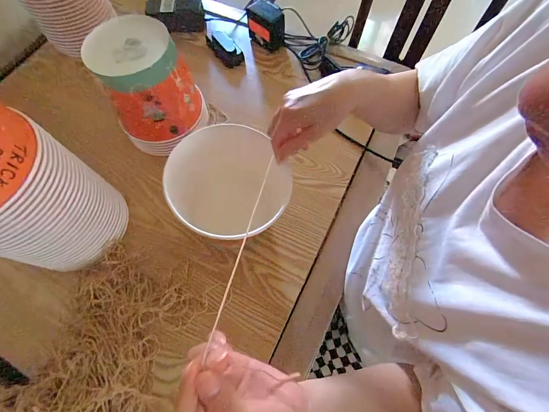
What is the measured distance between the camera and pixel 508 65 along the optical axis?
0.800 ft

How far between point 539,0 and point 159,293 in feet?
1.78

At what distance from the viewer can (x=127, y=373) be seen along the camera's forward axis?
1.179ft

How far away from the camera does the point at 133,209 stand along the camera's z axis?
1.570 ft

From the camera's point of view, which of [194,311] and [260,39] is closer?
[194,311]

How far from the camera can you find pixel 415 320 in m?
0.27

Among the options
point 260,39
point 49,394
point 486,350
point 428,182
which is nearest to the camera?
point 486,350

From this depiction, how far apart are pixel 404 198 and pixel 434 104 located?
0.12 meters

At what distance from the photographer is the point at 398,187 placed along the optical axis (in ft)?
1.18

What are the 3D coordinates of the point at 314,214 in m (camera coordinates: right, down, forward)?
(0.070, 0.016, 0.480)

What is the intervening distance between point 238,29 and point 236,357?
703mm

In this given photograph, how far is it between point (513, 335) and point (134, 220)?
0.50 meters

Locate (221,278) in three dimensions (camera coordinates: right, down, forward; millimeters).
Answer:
(-86, 118, 435)

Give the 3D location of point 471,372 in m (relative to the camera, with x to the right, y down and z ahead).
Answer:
(0.153, 0.129, 0.209)

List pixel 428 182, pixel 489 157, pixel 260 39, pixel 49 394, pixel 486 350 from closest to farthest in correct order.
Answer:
pixel 486 350 < pixel 489 157 < pixel 428 182 < pixel 49 394 < pixel 260 39

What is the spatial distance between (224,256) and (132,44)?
360 millimetres

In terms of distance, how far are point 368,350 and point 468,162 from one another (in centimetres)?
33.4

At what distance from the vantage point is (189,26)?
2.108 feet

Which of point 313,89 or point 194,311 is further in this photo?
point 194,311

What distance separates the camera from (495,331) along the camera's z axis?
0.20 m

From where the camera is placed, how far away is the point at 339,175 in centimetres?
50.7

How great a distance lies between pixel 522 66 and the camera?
23.5 centimetres

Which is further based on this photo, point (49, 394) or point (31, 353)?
point (31, 353)
